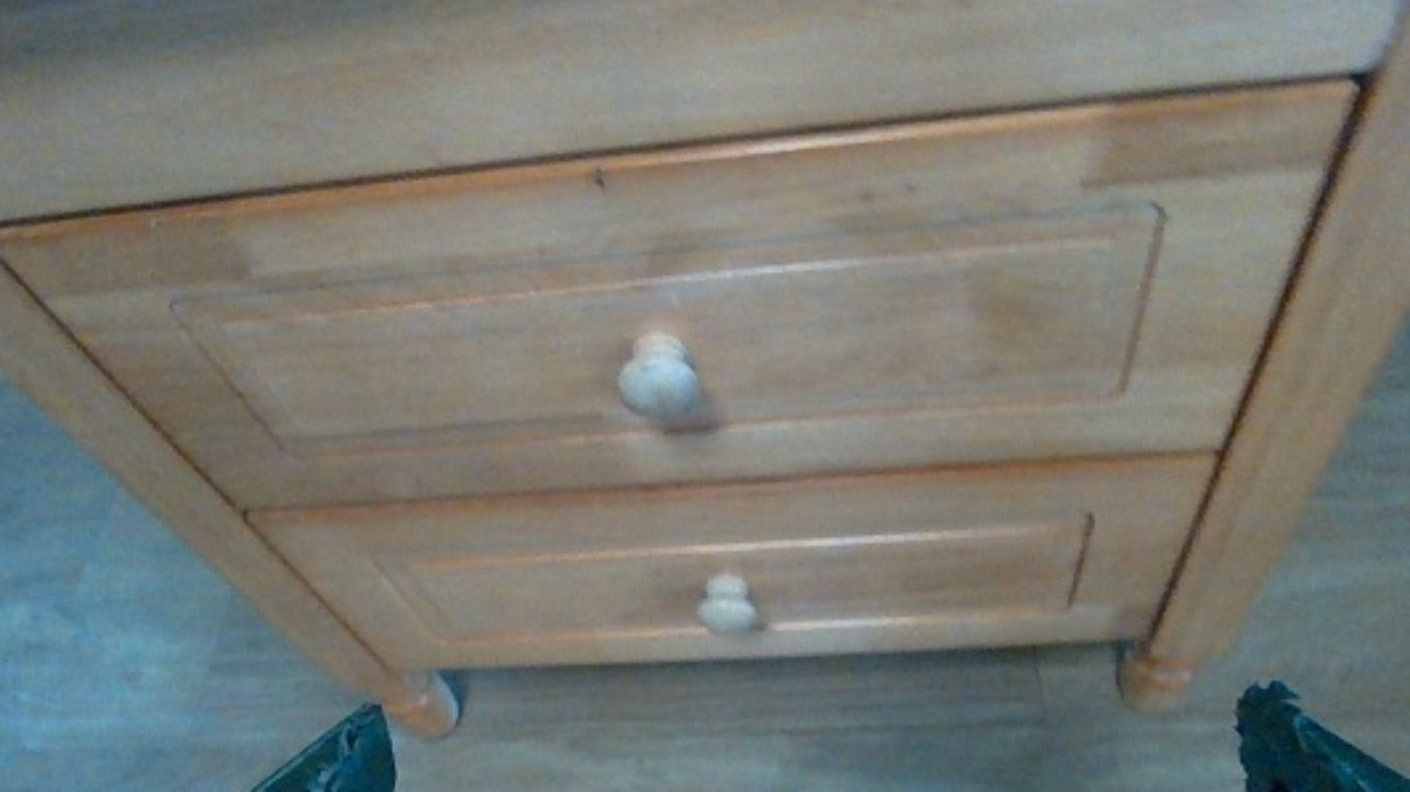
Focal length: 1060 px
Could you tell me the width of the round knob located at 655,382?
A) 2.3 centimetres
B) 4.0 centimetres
A
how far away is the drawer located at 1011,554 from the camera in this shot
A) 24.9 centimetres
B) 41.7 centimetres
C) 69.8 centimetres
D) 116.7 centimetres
B
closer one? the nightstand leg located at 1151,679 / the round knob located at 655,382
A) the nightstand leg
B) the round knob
B
